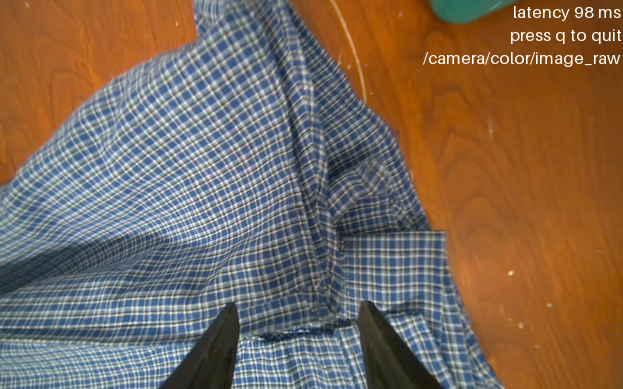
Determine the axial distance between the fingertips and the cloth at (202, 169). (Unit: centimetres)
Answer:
approx. 5.6 cm
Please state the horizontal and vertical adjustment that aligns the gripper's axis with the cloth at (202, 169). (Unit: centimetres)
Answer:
left: 5.6 cm; up: 4.1 cm
